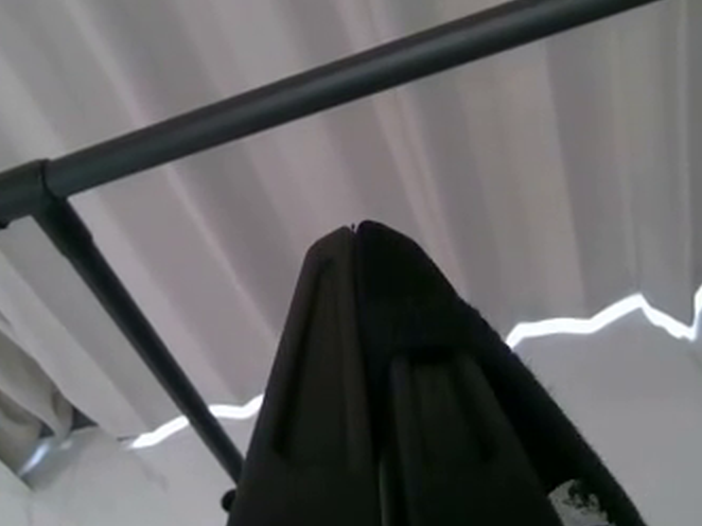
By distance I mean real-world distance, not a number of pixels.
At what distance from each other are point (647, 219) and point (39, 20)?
3.750ft

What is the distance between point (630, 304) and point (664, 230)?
0.751ft

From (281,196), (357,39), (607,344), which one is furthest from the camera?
(607,344)

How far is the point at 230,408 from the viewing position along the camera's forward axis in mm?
1698

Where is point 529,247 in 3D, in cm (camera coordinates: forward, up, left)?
(140.9, 3.0, -35.4)

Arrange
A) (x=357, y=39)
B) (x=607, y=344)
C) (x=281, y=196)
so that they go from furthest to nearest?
1. (x=607, y=344)
2. (x=281, y=196)
3. (x=357, y=39)

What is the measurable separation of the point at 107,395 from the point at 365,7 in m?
1.11

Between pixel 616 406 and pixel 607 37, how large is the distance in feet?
2.43

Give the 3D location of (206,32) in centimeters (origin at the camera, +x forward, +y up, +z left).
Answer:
(108.3, 36.5, 22.9)

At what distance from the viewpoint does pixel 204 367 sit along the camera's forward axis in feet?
5.26

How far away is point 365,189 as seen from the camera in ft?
4.25

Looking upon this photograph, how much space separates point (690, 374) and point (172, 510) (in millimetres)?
1155

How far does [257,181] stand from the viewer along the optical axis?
1272mm

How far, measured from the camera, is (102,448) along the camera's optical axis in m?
1.72

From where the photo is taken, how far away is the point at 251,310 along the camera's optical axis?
149.0 centimetres

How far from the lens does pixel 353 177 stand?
1275 millimetres

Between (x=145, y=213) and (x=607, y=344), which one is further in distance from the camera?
(x=607, y=344)

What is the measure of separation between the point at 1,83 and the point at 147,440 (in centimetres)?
95.7

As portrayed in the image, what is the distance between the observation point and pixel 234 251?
4.517ft

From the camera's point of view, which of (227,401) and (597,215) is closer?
(597,215)

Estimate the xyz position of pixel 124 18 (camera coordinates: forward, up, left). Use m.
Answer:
(1.060, 0.385, 0.356)

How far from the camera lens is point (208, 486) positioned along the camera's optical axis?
5.144 ft

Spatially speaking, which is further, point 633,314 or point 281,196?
point 633,314
